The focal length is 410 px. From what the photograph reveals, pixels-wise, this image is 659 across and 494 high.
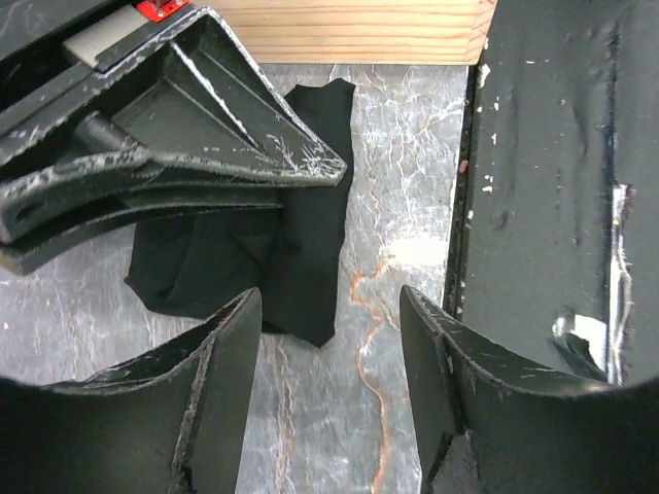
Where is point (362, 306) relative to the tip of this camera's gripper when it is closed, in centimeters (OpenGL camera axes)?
(1.4, -0.8, -3.5)

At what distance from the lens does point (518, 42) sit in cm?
19.8

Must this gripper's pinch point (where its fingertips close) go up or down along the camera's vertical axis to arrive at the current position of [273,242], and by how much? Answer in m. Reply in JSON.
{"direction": "up", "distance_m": 0.021}

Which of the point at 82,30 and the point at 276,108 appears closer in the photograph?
the point at 82,30

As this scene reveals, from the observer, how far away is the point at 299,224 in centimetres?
17.8

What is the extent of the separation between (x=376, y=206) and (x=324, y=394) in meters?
0.090

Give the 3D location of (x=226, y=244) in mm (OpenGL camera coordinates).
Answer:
(-52, 2, -191)

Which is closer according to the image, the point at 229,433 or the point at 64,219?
the point at 229,433

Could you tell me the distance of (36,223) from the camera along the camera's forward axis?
0.114 metres

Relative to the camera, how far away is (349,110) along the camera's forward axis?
19.5 cm

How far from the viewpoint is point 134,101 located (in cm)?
13.0

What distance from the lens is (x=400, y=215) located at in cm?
19.1

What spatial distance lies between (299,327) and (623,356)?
0.133 m

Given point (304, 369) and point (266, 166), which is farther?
point (304, 369)

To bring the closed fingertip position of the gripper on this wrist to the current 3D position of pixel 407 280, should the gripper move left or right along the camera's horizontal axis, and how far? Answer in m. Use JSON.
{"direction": "right", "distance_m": 0.034}

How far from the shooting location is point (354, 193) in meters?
0.196

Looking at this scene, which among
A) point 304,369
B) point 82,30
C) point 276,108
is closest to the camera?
point 82,30

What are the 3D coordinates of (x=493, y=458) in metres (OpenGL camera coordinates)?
(0.025, -0.033, -0.062)

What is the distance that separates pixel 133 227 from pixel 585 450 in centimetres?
21.4

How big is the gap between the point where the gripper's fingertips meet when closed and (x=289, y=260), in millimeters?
37

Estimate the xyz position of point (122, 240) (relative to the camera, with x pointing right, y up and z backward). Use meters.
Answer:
(-0.111, 0.004, -0.209)

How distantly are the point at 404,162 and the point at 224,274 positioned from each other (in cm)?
10.1

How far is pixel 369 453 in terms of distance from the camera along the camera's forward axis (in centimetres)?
17.1

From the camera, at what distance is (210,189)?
0.158 m

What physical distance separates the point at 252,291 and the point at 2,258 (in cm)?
7.9

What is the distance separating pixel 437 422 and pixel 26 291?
22.1 centimetres

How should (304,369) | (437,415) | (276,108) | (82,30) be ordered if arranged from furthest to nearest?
(304,369), (276,108), (82,30), (437,415)
